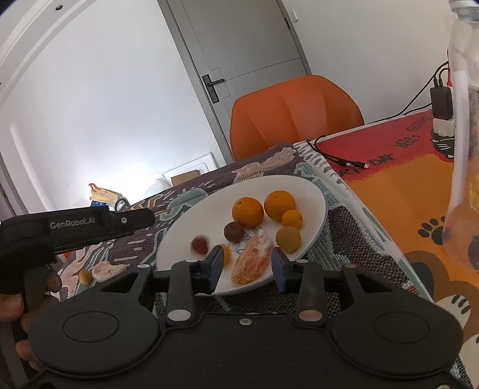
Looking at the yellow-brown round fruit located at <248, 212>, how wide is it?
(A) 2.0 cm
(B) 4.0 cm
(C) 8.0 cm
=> (B) 4.0 cm
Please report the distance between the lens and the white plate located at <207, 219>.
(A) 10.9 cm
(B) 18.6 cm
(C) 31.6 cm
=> (C) 31.6 cm
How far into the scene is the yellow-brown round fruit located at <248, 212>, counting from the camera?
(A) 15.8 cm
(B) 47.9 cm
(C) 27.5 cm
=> (C) 27.5 cm
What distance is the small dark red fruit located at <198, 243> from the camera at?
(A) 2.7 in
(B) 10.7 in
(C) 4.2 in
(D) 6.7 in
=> (B) 10.7 in
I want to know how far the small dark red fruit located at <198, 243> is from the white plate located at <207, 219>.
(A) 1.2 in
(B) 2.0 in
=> (B) 2.0 in
